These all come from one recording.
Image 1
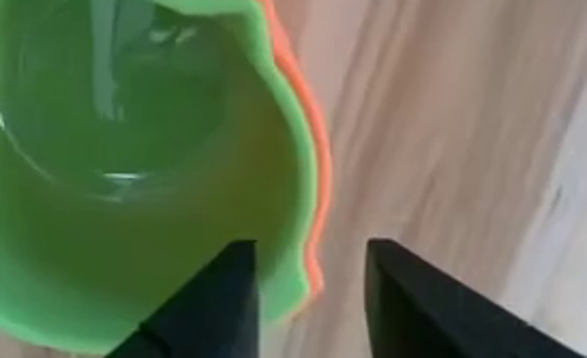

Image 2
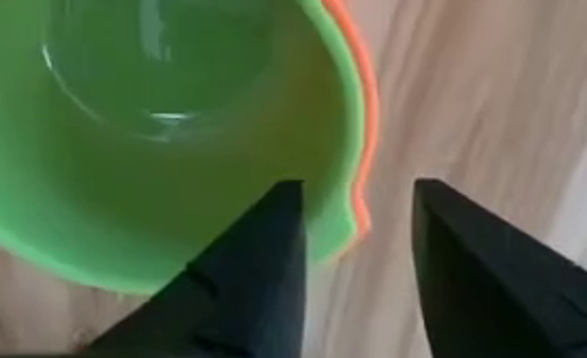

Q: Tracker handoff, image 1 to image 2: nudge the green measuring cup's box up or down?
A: up
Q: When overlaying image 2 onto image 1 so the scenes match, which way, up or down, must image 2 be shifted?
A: down
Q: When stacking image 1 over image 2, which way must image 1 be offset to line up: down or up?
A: up
